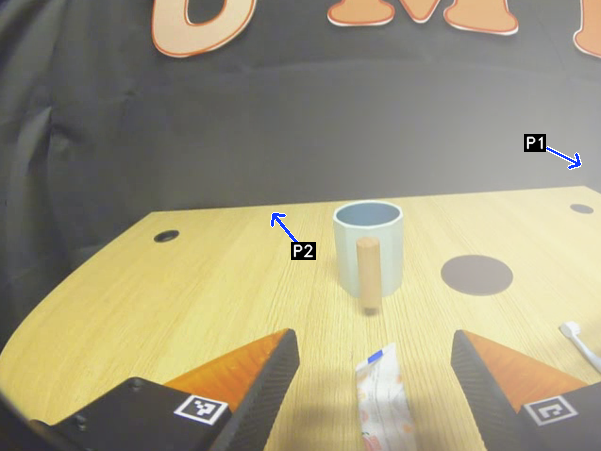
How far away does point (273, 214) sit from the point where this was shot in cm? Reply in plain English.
About 64.3 centimeters.
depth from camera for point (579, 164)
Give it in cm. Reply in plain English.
Its depth is about 48.3 centimeters.
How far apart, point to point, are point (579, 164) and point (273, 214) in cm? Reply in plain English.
Straight line: 75.5 centimeters.
